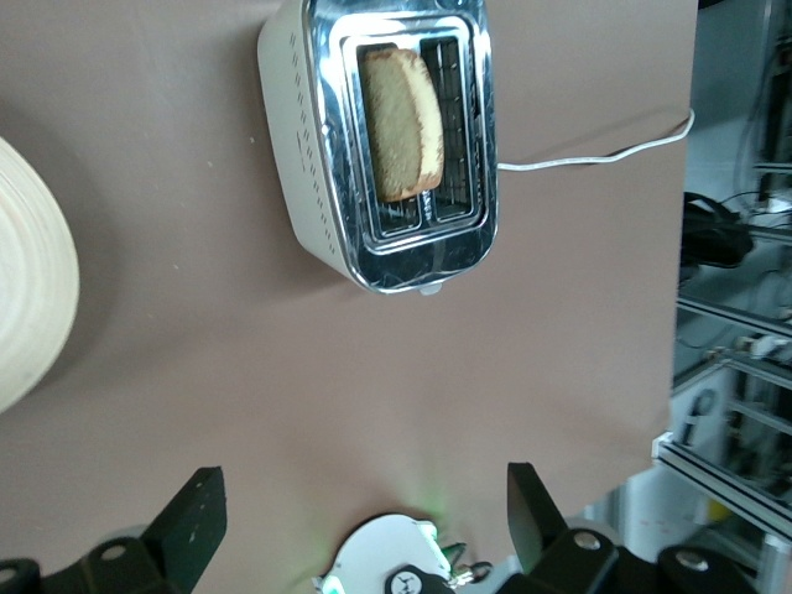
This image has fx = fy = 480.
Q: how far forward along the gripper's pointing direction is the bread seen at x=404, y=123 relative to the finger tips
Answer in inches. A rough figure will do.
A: 8 inches
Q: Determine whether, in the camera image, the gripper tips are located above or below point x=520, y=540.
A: Above
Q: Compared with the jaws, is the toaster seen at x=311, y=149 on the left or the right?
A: Left
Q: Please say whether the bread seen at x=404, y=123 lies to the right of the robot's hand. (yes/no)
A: Yes
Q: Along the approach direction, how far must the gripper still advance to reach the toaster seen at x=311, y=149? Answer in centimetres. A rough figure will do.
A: 22 centimetres
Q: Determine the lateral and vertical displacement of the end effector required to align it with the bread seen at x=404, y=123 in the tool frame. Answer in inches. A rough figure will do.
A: 1 inch to the right; 6 inches up
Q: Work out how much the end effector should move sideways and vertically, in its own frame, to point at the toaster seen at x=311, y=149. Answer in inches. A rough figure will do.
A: 2 inches to the left; 6 inches up
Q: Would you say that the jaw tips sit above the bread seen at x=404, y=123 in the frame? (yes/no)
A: No
